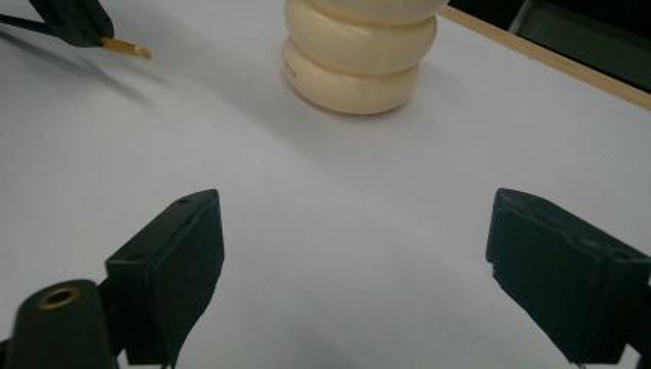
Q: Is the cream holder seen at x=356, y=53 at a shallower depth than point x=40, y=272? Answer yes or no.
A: No
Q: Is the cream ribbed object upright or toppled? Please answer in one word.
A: Upright
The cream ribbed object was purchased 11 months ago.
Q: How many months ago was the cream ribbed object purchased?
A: The cream ribbed object was purchased 11 months ago.
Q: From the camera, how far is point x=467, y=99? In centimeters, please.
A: Approx. 27.7 centimetres
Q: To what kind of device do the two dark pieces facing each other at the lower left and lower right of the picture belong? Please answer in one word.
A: Gripper
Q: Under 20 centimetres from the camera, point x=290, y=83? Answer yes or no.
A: No
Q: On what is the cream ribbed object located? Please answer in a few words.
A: On a white surface
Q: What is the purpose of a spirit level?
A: A spirit level is used to check whether a surface is horizontal or vertical.
